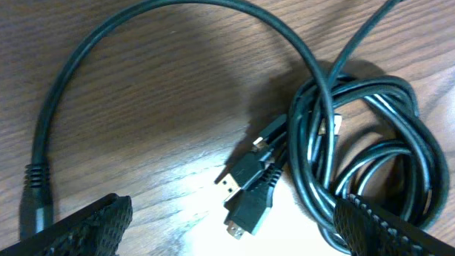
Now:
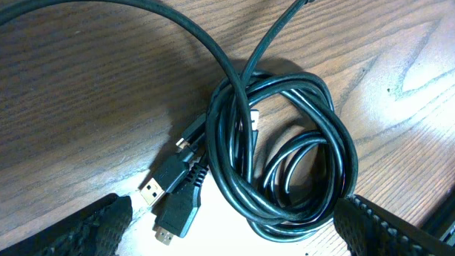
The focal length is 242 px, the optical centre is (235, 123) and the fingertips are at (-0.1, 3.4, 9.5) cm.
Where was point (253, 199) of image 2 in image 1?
[328, 205]
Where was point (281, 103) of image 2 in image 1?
[359, 108]
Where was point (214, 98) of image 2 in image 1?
[297, 99]
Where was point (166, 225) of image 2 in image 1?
[238, 221]
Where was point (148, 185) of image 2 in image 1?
[224, 181]
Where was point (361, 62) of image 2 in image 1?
out of view
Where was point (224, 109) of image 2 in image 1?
[307, 111]
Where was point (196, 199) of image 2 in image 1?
[270, 199]
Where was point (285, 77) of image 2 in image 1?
[370, 81]
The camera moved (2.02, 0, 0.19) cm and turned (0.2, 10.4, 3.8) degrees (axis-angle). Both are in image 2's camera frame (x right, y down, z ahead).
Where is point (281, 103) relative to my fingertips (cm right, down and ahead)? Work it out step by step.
In image 1: (359, 108)
Lens distortion: small
With the camera's turn undone = (359, 108) rotated by (-0.2, -10.4, -3.8) degrees = (307, 104)
Shift in x = 307 - 281 = 26 px
Pixels from centre = 307 - 235 = 72 px
Depth = (focal length * move right - pixels from centre * move ahead) / shift = (242 * 2.02 - 72 * 0.19) / 26 = (488.84 - 13.68) / 26 = 475.16 / 26 = 18.3 cm
Right of the camera = (x - centre x) * depth / focal length = (281 - 235) * 18.3 / 242 = 3.5 cm
Down from the camera = (y - centre y) * depth / focal length = (103 - 123) * 18.3 / 242 = -1.5 cm
From the fingertips = (right, down, depth) - fingertips = (3.5, -1.5, 18.3) - (-0.1, 3.4, 9.5) = (3.6, -4.9, 8.8) cm
Between the fingers? no
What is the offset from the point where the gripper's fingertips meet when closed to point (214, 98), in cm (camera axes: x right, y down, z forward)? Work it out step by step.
In image 1: (297, 99)
Lens distortion: small
With the camera's turn undone = (297, 99) rotated by (-0.2, -10.4, -3.8) degrees = (250, 98)
Shift in x = 250 - 214 = 36 px
Pixels from centre = 250 - 235 = 15 px
Depth = (focal length * move right - pixels from centre * move ahead) / shift = (242 * 2.02 - 15 * 0.19) / 36 = (488.84 - 2.85) / 36 = 485.99 / 36 = 13.5 cm
Right of the camera = (x - centre x) * depth / focal length = (214 - 235) * 13.5 / 242 = -1.2 cm
Down from the camera = (y - centre y) * depth / focal length = (98 - 123) * 13.5 / 242 = -1.4 cm
From the fingertips = (right, down, depth) - fingertips = (-1.2, -1.4, 13.5) - (-0.1, 3.4, 9.5) = (-1.1, -4.8, 4.0) cm
Between the fingers? no
